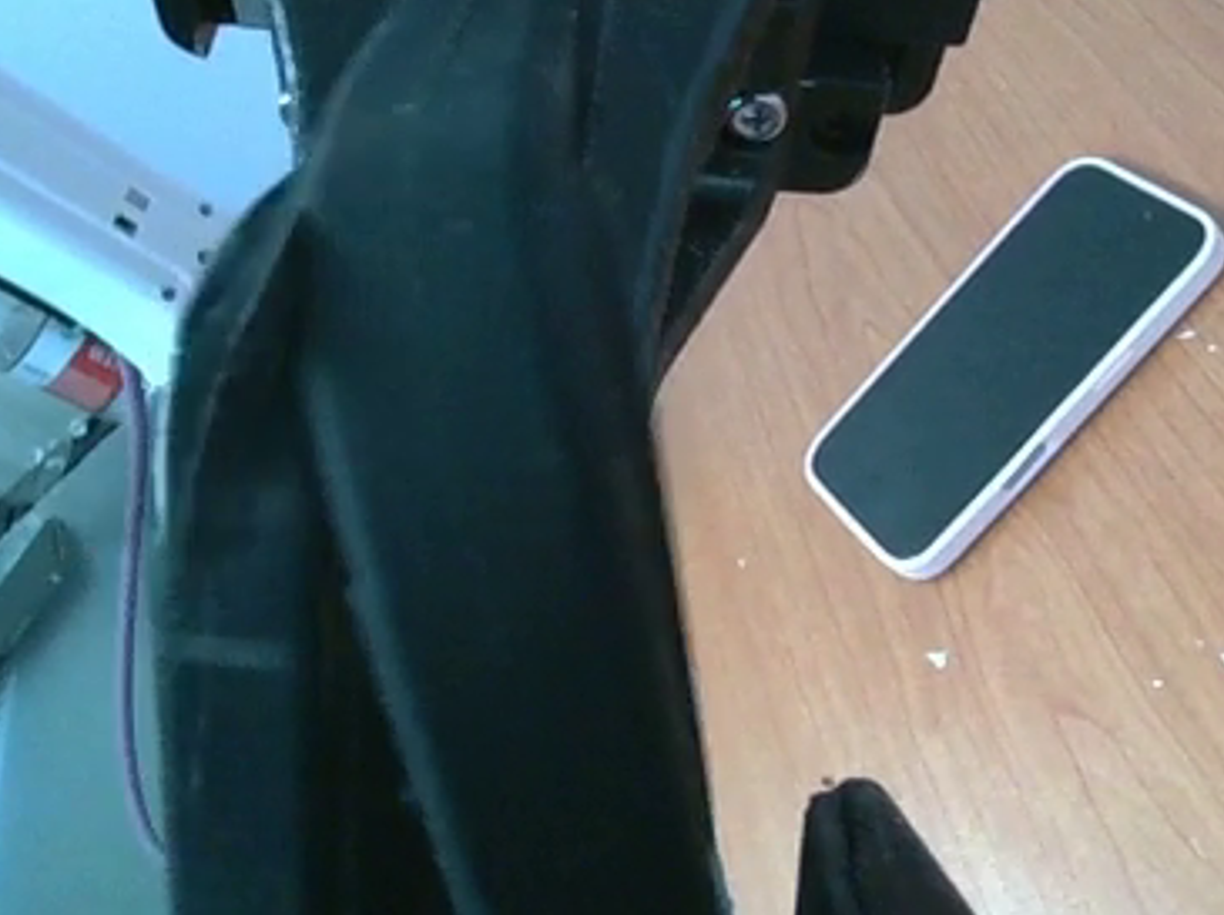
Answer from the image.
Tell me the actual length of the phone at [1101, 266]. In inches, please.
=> I make the phone at [1101, 266] about 6.0in.
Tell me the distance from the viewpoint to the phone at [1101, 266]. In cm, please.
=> 42.7cm from the camera.
